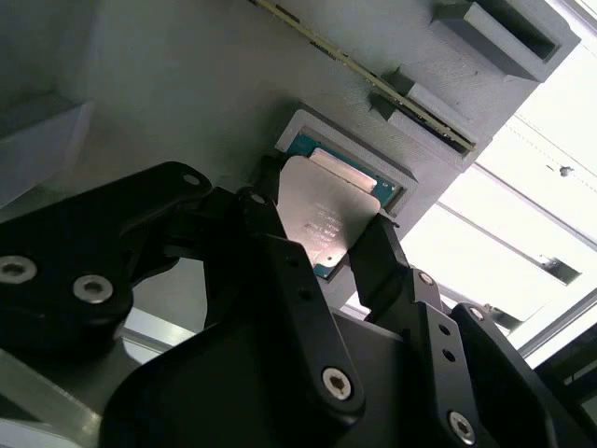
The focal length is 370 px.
Which is closer to the camera if you compare the spot at (x=250, y=170) and the spot at (x=131, y=204)? Tell me briefly.
The spot at (x=131, y=204) is closer to the camera.
How far does the spot at (x=186, y=188) lie from the point of view of this shot? Tell me briefly.
Approximately 4.0 inches.
Please tell me the depth of the spot at (x=206, y=89) as seen from the camera. Tell me briefly.
About 5.4 inches from the camera.
